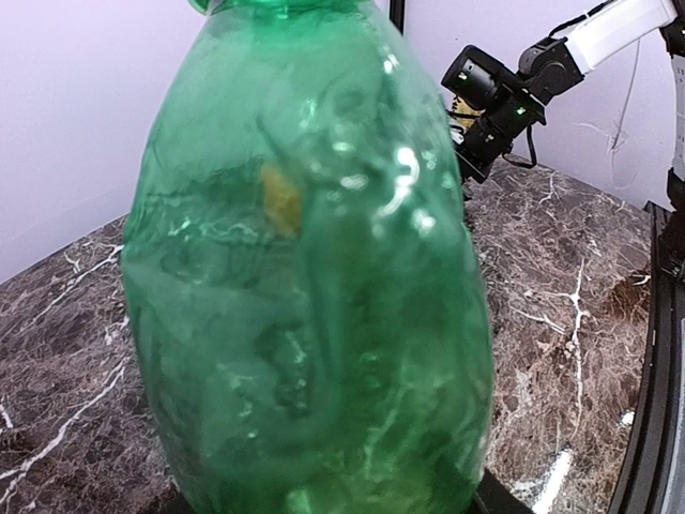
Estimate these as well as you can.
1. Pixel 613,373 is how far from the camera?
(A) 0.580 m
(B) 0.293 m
B
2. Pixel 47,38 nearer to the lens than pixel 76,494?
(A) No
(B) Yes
A
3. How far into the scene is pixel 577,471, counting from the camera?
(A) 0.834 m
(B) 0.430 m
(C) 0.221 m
C
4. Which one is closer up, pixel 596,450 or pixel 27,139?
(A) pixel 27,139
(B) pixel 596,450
B
